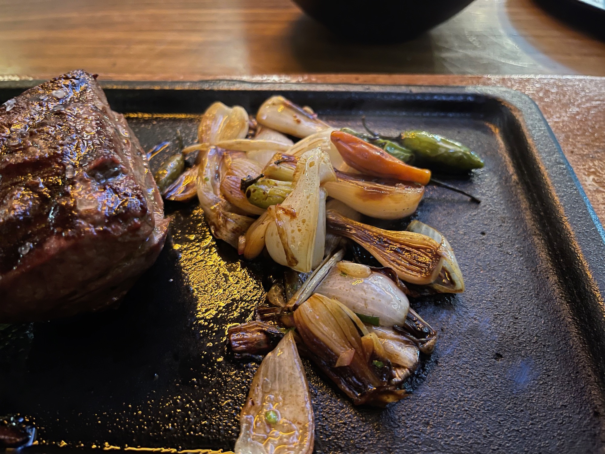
width of the orange-tipped chili pepper located at (375, 159): 1.1 centimetres
the grilled green chili pepper located at (440, 151) physical width: 1.3 centimetres
depth of the roasted onion wedge located at (301, 216): 15.5 centimetres
